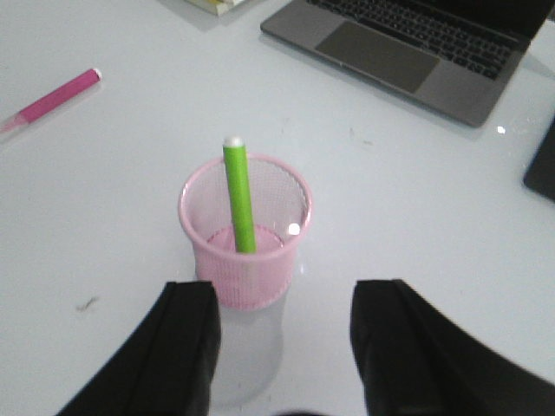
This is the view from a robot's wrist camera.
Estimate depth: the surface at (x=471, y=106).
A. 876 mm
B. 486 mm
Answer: B
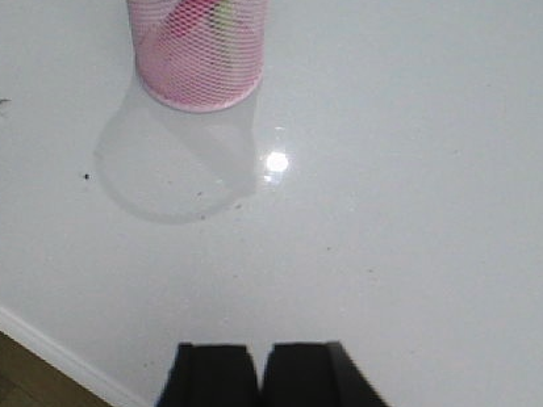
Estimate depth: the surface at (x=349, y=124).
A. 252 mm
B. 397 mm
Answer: B
